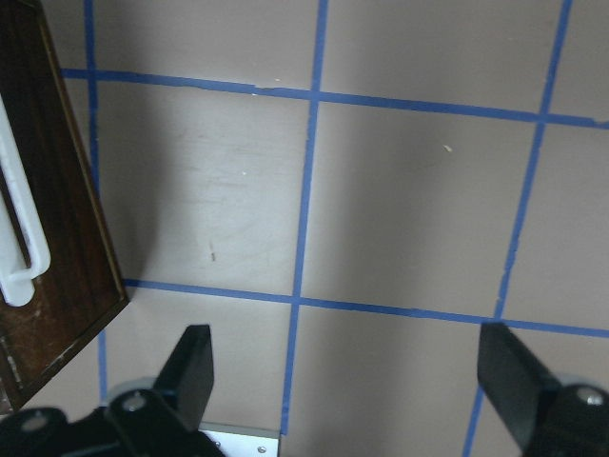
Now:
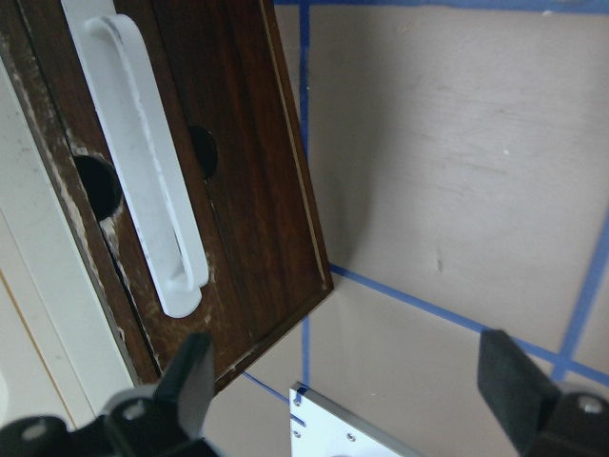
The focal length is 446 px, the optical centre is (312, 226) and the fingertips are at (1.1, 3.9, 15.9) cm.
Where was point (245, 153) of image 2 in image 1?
[53, 184]
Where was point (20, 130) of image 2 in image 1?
out of view
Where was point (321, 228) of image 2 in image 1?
[114, 250]
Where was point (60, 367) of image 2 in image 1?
out of view
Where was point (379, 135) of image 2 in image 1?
[159, 170]
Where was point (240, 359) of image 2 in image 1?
[65, 350]
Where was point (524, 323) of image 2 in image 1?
[271, 281]
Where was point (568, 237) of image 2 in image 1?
[285, 219]
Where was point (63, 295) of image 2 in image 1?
out of view
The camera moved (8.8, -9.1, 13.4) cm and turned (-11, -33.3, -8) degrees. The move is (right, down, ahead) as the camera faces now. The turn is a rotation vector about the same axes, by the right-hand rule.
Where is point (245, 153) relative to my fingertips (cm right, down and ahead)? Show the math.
In image 1: (53, 184)
Lens distortion: small
Corrected for the turn = (53, 184) rotated by (11, 33.3, 8) degrees = (346, 89)
Shift in x = 346 - 245 = 101 px
Pixels from centre = 346 - 312 = 34 px
Depth = (focal length * move right - pixels from centre * move ahead) / shift = (446 * 8.8 - 34 * 13.4) / 101 = (3924.8 - 455.6) / 101 = 3469.2 / 101 = 34.3 cm
Right of the camera = (x - centre x) * depth / focal length = (245 - 312) * 34.3 / 446 = -5.2 cm
Down from the camera = (y - centre y) * depth / focal length = (153 - 226) * 34.3 / 446 = -5.6 cm
From the fingertips = (right, down, depth) - fingertips = (-5.2, -5.6, 34.3) - (1.1, 3.9, 15.9) = (-6.3, -9.5, 18.4) cm
If I closed now, would that point be between the fingertips? no
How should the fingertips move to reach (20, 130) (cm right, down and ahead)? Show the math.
In image 1: out of view, so can't triangulate
Estimated depth ~ 22.8 cm
Right of the camera = (x - centre x) * depth / focal length = (20 - 312) * 22.8 / 446 = -14.9 cm
Down from the camera = (y - centre y) * depth / focal length = (130 - 226) * 22.8 / 446 = -4.9 cm
From the fingertips = (right, down, depth) - fingertips = (-14.9, -4.9, 22.8) - (1.1, 3.9, 15.9) = (-16.0, -8.8, 6.9) cm
If I closed now, would that point be between the fingertips? no
